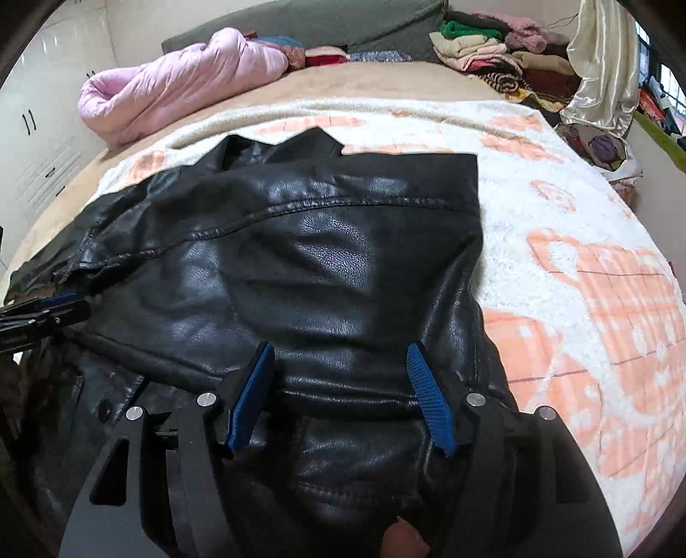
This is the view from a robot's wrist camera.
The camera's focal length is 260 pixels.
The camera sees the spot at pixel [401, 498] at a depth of 8.0 cm.
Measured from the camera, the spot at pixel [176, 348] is 12.9 cm away.
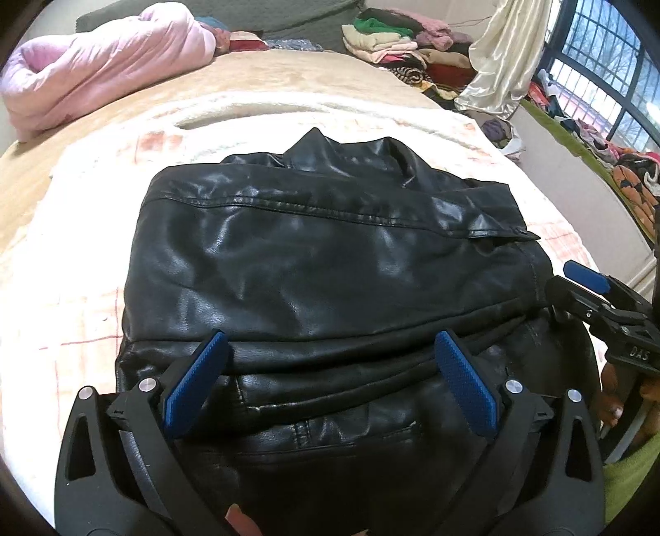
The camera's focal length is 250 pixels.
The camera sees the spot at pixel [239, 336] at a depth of 12.0 cm.
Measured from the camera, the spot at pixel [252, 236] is 16.4 cm away.
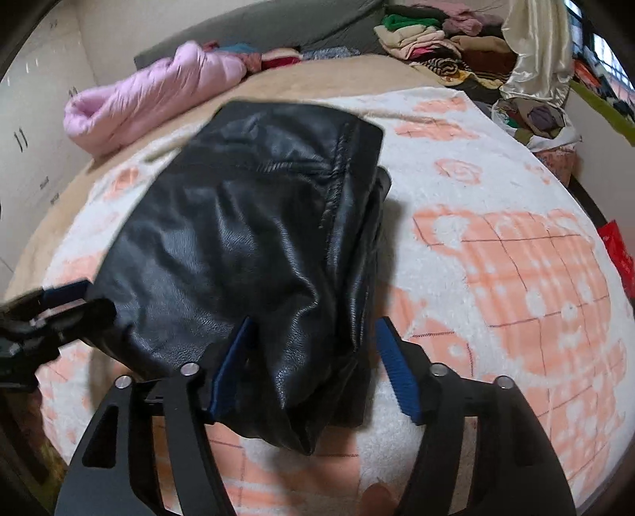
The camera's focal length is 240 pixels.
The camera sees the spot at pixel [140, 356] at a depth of 9.7 cm.
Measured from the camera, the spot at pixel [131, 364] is 10.0 cm away.
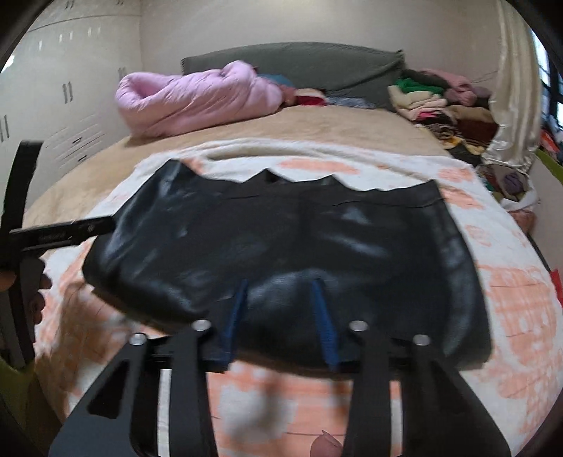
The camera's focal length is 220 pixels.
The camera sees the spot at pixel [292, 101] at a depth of 129.6 cm.
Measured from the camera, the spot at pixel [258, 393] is 13.0 cm away.
